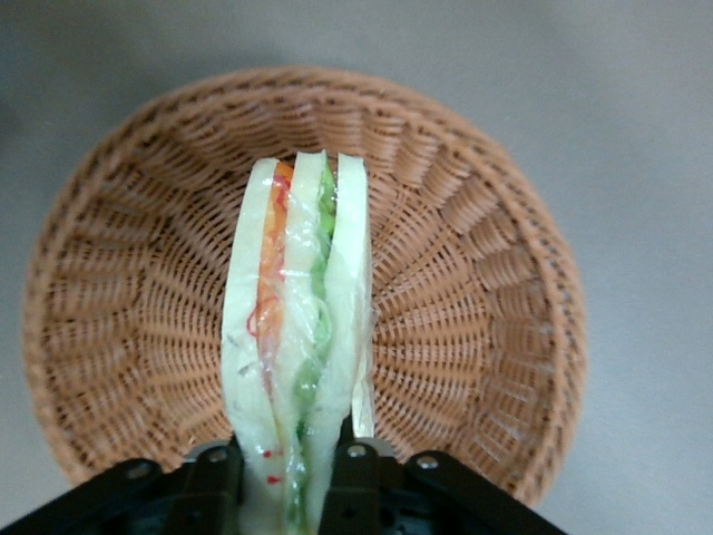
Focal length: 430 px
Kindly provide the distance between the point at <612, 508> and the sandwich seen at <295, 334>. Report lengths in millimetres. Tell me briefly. My estimate is 286 millimetres.
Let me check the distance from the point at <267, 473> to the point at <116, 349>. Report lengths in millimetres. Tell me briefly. My estimate is 187 millimetres.
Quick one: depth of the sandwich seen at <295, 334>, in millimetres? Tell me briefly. It's roughly 126 millimetres from the lens.
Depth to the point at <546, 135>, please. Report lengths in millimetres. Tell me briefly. It's roughly 252 millimetres from the lens.
